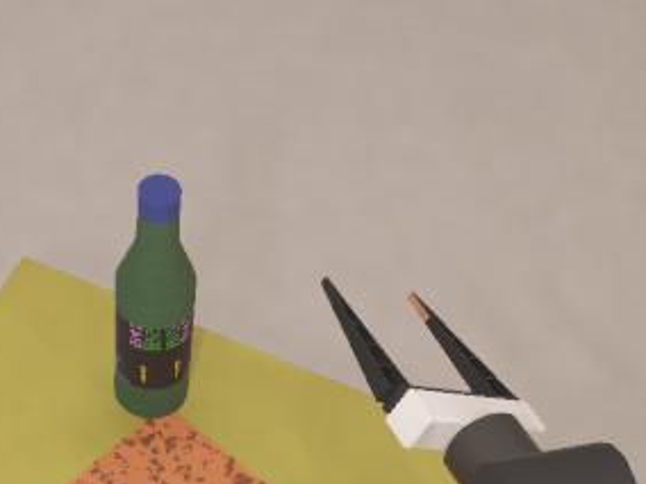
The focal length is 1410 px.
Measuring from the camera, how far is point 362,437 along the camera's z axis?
1.122 metres

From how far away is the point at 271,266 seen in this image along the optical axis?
7.754ft

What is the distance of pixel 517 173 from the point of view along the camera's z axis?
8.458ft

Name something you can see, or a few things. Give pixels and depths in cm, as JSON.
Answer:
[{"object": "bottle", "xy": [153, 307], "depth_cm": 100.4}]

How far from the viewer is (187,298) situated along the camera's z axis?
1.015 m

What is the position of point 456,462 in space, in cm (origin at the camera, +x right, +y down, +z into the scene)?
(8.9, 14.8, 95.0)

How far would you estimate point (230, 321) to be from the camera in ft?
7.464

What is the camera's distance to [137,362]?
1053mm

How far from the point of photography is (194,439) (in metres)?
1.098

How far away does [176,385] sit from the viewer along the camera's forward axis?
1.086m
